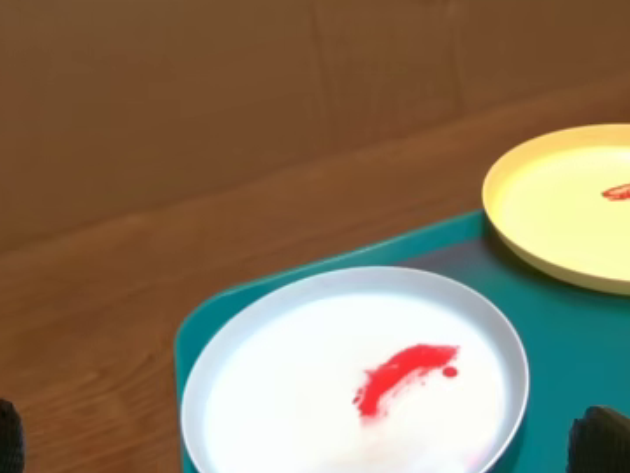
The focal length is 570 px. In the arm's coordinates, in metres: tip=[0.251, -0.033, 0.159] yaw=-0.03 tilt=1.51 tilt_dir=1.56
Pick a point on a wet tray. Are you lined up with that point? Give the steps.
Wet tray: pixel (601, 340)
Spot straight below the gripper: below the picture
Offset right in the picture ≈ 0.138 m
Offset up in the picture ≈ 0.178 m
Picture right, in the arm's axes = (cos(yaw), sin(yaw)) = (cos(-0.03), sin(-0.03)) = (1.000, -0.030)
Picture up, in the arm's axes = (-sin(yaw), cos(yaw)) = (0.030, 1.000)
Move = offset right × picture right + offset up × picture up = 0.138 × (1.000, -0.030) + 0.178 × (0.030, 1.000) = (0.143, 0.174) m
Target = tip + move = (0.251, -0.033) + (0.143, 0.174) = (0.394, 0.141) m
Length of the move = √(0.143² + 0.174²) = 0.225 m
Lined up (within 0.02 m)? 0.225 ≥ 0.02, so no
